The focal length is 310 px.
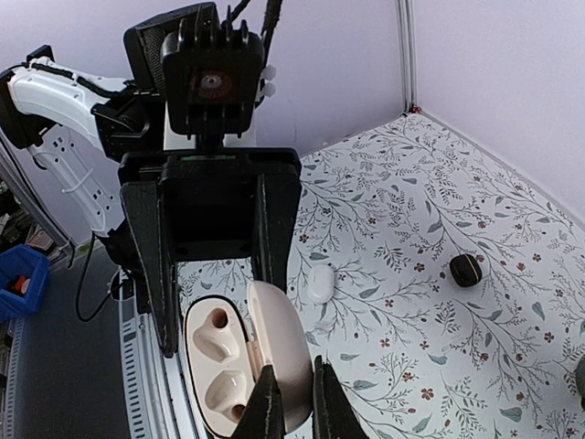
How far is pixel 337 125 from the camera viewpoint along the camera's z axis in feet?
2.649

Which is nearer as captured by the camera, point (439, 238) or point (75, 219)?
point (439, 238)

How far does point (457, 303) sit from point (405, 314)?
0.266 ft

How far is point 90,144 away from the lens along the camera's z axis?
1.778ft

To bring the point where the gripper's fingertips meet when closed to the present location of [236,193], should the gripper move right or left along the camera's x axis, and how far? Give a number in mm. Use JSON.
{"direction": "left", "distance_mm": 31}

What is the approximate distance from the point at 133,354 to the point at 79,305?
22.3 cm

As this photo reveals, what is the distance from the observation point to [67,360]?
45.4 cm

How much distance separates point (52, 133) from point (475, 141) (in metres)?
0.835

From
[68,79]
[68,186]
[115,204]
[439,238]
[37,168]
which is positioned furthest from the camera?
[37,168]

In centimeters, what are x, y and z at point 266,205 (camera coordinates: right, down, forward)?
(-1.3, -0.6, 14.7)

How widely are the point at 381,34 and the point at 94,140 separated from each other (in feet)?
2.346

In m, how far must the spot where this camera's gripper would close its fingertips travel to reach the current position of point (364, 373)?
0.325

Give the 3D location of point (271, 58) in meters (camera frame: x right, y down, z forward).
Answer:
(-0.048, -0.351, 0.628)

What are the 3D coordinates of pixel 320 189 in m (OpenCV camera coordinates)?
(0.055, -0.057, 0.638)

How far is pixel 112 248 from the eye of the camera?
1.542 feet

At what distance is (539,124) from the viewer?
17.94 inches

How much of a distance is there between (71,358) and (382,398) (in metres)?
0.557

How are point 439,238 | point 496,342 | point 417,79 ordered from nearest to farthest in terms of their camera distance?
point 496,342 → point 439,238 → point 417,79

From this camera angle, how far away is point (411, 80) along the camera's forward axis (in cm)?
77.1

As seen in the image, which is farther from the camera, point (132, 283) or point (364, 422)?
point (132, 283)

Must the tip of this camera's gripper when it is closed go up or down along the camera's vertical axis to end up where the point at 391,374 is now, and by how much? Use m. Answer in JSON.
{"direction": "down", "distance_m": 0.151}

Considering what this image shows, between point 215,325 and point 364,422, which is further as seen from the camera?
point 364,422

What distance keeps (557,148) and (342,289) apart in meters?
0.492

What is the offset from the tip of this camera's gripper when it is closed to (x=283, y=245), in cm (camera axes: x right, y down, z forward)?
(-0.6, -4.0, 4.8)

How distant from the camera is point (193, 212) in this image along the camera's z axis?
163 mm

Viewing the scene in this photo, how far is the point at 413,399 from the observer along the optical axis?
1.068 feet

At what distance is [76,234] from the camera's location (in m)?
0.678
